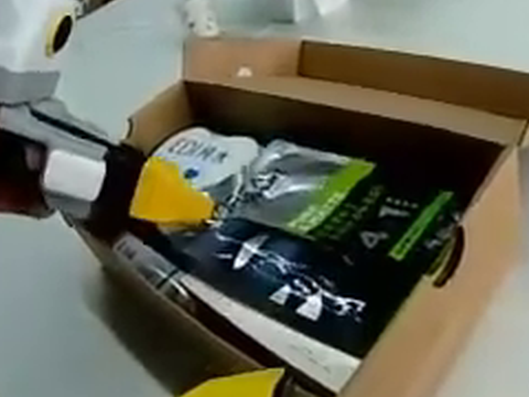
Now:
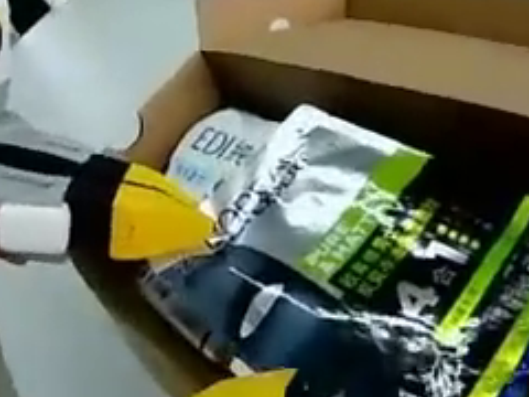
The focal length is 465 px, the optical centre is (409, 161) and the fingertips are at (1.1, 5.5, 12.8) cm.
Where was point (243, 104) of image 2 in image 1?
[211, 124]
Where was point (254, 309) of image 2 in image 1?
[238, 259]
